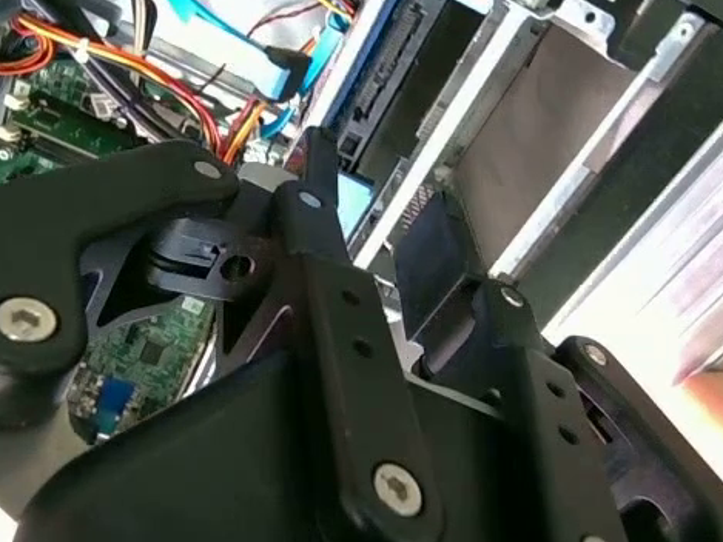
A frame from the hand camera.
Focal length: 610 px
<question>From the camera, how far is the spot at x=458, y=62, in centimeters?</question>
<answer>18.8 centimeters</answer>
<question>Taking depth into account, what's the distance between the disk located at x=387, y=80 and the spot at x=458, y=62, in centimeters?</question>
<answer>2.3 centimeters</answer>
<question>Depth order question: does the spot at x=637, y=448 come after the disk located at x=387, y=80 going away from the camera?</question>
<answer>no</answer>
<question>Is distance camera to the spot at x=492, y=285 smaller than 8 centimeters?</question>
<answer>no</answer>
